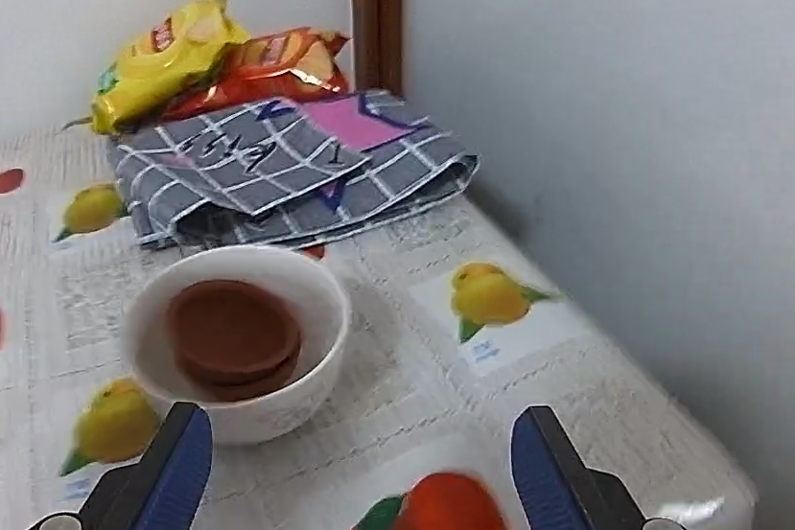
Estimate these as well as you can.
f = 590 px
Question: Could you estimate how far the white bowl near (315, 296) is from the camera?
[A] 0.637 m [B] 0.329 m
Answer: B

Question: Could you estimate how far the brown bowl near (230, 331) is from the camera?
[A] 0.932 m [B] 0.307 m [C] 0.534 m [D] 0.176 m
Answer: B

Question: how wide the brown bowl near (230, 331) is?
[A] 0.070 m [B] 0.140 m
Answer: A

